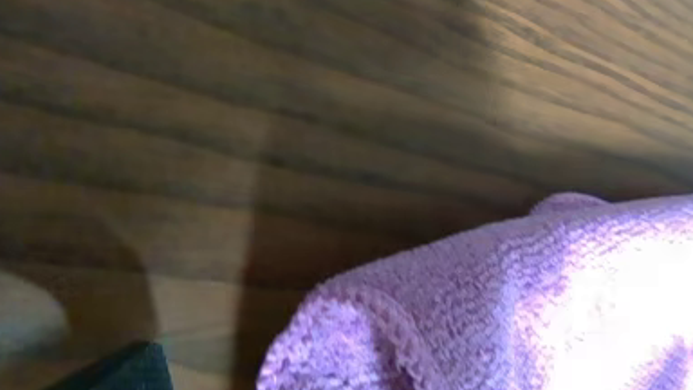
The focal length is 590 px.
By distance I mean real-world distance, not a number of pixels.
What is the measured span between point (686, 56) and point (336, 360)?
19.1cm

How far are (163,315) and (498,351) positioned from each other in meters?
0.061

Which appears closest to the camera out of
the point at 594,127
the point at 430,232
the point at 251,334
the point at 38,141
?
the point at 38,141

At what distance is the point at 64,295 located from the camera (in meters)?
0.104

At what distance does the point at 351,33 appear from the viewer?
125mm

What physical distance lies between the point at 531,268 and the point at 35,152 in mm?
92

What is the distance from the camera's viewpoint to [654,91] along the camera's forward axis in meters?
0.202

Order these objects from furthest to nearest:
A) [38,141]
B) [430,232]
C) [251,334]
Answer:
[430,232]
[251,334]
[38,141]

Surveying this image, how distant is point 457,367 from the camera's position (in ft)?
0.323

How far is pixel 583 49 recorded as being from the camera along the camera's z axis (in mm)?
173

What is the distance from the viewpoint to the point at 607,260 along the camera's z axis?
137 millimetres

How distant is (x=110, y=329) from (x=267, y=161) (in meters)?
0.040

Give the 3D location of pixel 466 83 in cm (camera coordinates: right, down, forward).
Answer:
(3.1, -2.9, 14.7)

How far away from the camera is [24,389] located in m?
0.103

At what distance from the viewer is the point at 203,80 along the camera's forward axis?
11.0cm

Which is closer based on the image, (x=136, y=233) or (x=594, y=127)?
(x=136, y=233)

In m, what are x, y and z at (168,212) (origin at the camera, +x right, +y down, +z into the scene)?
(-0.031, 0.003, 0.111)

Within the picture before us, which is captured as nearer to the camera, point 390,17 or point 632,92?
point 390,17

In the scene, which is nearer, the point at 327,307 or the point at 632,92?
the point at 327,307

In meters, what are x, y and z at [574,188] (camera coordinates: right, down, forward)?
(0.074, -0.002, 0.181)

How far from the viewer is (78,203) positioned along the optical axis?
0.102 metres

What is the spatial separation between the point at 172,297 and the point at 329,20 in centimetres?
6.2

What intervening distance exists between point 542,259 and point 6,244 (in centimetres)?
9.7
